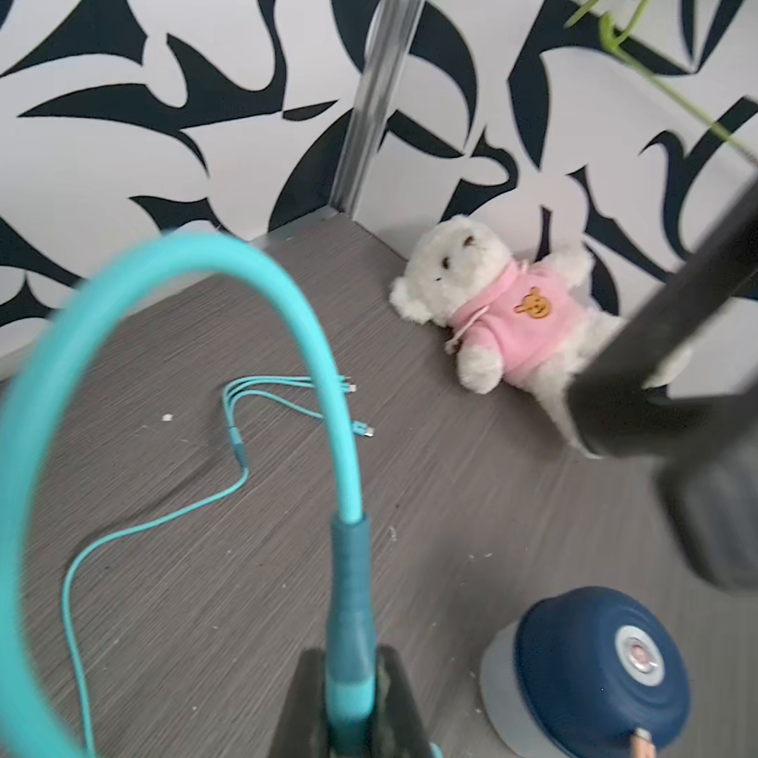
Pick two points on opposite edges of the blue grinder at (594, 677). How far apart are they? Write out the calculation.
True span ≈ 12.6 cm
Edges: (487, 713), (677, 650)
Apparent span = sqrt((677 - 487)^2 + (713 - 650)^2) = 200 px
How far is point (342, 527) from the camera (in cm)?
7.7
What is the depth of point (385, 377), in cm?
51.5
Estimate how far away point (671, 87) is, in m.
0.47
